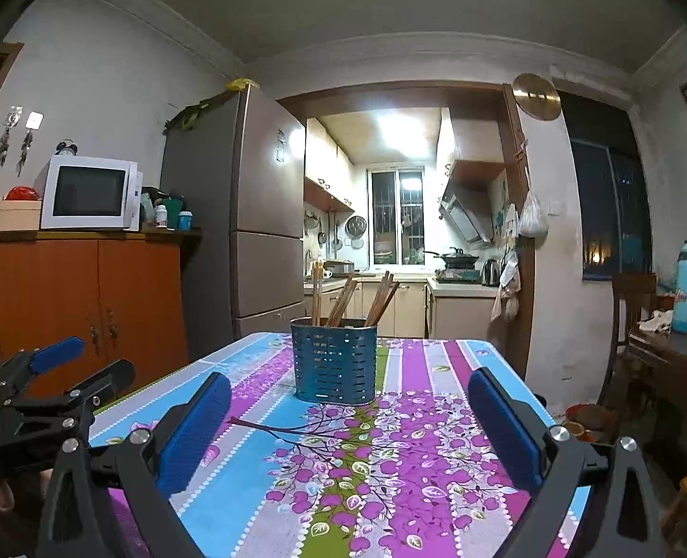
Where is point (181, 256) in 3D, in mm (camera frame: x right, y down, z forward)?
(-756, -115, 1200)

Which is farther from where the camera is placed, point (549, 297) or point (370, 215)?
point (370, 215)

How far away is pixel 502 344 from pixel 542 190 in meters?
1.024

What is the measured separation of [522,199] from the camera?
4.520ft

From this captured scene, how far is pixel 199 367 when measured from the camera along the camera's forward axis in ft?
2.021

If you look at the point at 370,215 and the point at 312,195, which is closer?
the point at 312,195

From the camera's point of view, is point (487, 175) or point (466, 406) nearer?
point (466, 406)

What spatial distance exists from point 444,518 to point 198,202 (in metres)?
1.350

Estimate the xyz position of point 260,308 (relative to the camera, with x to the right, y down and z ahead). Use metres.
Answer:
(-0.359, 0.127, 1.216)

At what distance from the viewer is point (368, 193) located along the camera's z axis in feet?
12.581

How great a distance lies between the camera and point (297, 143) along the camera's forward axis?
4.833ft

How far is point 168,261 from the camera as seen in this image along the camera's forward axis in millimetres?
1012

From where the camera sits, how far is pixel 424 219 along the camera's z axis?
372.9 centimetres

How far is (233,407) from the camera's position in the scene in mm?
440

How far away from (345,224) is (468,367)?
3377mm

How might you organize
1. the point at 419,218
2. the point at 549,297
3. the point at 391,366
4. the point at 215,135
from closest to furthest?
the point at 391,366
the point at 215,135
the point at 549,297
the point at 419,218

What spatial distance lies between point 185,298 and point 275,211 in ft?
1.918

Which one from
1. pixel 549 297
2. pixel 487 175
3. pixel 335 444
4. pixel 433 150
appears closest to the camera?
pixel 335 444

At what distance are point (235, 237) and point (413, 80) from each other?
1451 millimetres

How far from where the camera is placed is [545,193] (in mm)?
1315

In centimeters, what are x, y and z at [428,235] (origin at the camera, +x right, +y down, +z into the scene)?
(111.4, -58.2, 368.5)

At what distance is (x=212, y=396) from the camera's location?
9.6cm

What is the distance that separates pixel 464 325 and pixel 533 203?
884mm
